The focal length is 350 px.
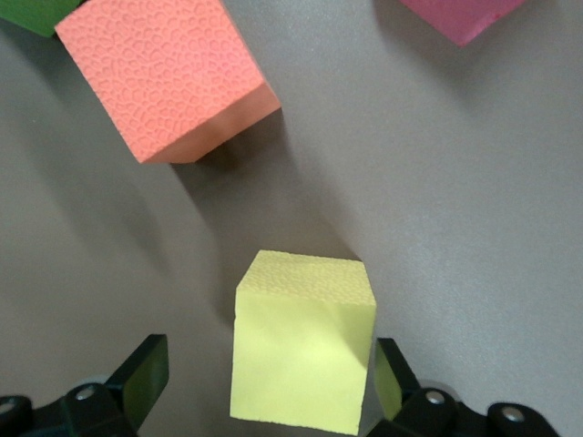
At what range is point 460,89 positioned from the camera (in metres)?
0.181

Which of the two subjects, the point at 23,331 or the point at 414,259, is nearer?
the point at 414,259

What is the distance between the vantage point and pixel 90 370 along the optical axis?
230 millimetres

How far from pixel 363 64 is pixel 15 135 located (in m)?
0.202

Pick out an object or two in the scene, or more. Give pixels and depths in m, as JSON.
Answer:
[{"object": "yellow block", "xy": [305, 346], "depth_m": 0.149}, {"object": "orange block", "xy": [168, 73], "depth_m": 0.130}]

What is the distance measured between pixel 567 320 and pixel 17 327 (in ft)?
1.105

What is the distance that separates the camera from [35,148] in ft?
0.673

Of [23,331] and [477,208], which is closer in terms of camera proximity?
[477,208]

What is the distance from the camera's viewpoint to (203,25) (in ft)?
0.415

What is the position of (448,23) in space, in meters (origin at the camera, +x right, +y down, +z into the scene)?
(0.071, -0.092, 0.162)

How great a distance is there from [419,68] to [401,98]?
0.056 feet

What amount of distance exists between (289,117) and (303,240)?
6.8 centimetres

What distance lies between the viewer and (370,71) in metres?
0.183

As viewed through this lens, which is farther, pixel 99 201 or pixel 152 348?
pixel 99 201

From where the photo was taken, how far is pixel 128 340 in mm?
223

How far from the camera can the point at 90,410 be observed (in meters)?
0.095

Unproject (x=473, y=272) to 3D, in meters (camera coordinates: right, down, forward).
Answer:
(0.101, 0.028, 0.198)

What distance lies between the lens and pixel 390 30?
0.586 ft
